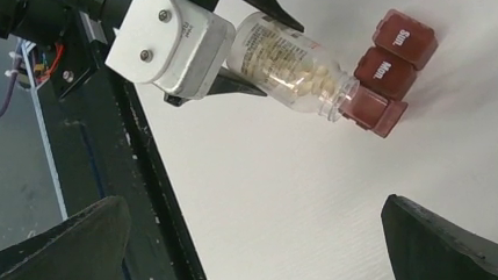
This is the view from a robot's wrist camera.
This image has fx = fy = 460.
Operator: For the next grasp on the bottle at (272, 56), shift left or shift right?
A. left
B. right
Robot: B
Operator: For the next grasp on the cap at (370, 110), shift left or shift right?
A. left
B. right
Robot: B
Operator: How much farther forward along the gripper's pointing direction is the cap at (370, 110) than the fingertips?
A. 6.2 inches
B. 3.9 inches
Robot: A
